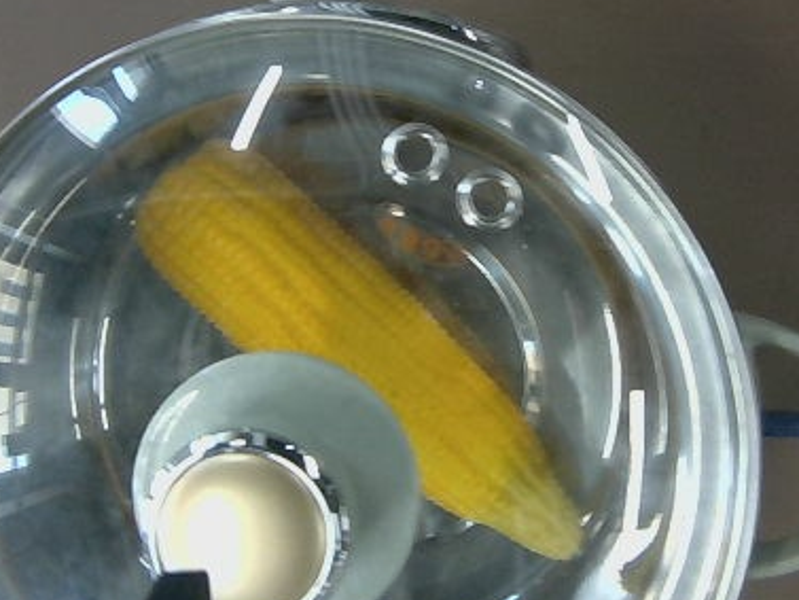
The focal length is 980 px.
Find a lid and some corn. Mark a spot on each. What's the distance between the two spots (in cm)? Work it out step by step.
Lid: at (121, 283), depth ≈ 32.3 cm
Corn: at (244, 246), depth ≈ 30.3 cm
Offset across the image ≈ 4.6 cm
Depth offset = 32.3 - 30.3 = 2.0 cm
Straight-line distance = √(offset across the image² + depth offset²) = √(4.6² + 2.0²) = 5.0 cm
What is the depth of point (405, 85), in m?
0.272
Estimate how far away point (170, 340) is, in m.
0.342
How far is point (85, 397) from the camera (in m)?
0.325
